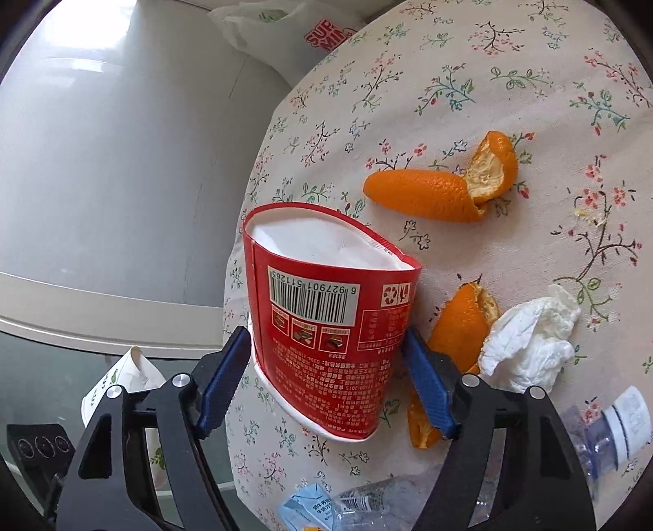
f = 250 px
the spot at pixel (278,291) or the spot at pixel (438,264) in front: spot at pixel (278,291)
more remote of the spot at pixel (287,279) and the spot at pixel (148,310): spot at pixel (148,310)
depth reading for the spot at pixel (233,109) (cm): 50.1
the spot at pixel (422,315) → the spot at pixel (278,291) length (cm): 8.8
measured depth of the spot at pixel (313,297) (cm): 8.5
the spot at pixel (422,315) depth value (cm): 13.6
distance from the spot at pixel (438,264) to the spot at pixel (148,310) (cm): 35.3
